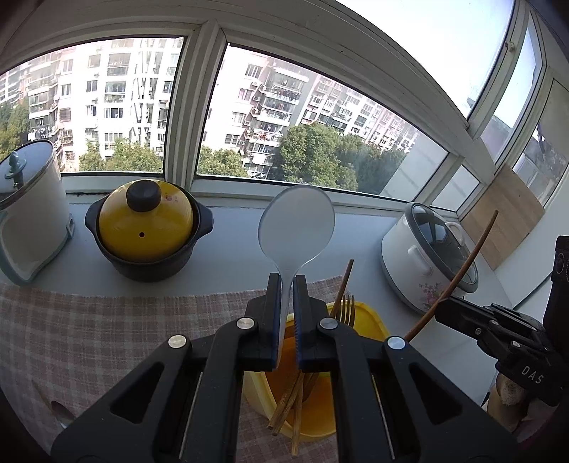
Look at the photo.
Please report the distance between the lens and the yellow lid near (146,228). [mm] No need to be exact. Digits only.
232
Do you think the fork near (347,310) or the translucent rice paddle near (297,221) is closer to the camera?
translucent rice paddle
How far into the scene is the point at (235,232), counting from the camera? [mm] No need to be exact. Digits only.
414
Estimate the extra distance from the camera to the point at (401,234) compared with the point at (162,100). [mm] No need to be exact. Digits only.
131
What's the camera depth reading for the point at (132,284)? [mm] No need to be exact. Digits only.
261
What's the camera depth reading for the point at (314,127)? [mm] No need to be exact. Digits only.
452
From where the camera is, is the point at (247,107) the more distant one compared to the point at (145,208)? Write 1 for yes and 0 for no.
1
